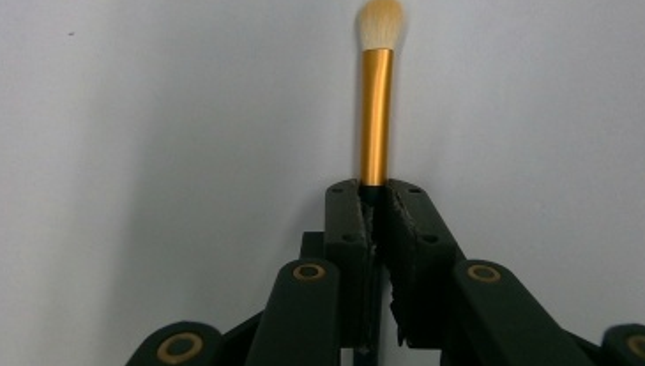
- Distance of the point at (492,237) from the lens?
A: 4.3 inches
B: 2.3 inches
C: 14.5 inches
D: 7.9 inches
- A
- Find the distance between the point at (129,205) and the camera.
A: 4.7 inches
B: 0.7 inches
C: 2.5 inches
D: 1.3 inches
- A
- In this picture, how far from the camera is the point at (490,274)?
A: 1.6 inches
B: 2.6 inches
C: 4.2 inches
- B
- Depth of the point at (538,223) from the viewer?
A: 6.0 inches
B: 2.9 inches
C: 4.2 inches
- C
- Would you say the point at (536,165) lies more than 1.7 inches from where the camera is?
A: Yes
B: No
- A
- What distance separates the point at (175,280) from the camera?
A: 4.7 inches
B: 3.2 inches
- A
